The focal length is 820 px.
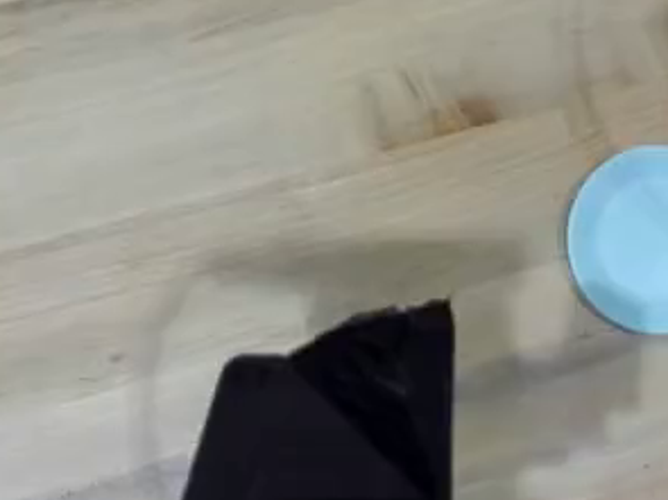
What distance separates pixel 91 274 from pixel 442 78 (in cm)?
23.3

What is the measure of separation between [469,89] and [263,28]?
127mm

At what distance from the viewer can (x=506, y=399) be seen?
48.2 centimetres

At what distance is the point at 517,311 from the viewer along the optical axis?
48.4cm

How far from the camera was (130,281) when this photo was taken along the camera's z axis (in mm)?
493

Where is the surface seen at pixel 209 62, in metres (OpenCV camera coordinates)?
(-0.071, -0.110, 0.499)

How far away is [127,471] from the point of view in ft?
1.597

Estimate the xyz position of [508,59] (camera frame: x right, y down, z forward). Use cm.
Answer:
(10.6, -11.6, 49.3)

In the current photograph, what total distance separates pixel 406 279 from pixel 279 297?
7.5 cm

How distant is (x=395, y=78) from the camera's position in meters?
0.495

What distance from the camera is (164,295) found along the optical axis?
1.614 feet

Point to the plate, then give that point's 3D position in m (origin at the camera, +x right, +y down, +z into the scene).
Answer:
[657, 243], at (0.196, -0.004, 0.479)

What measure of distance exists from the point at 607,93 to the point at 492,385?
0.631 ft

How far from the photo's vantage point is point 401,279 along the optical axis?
0.488 m

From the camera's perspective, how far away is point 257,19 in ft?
1.639
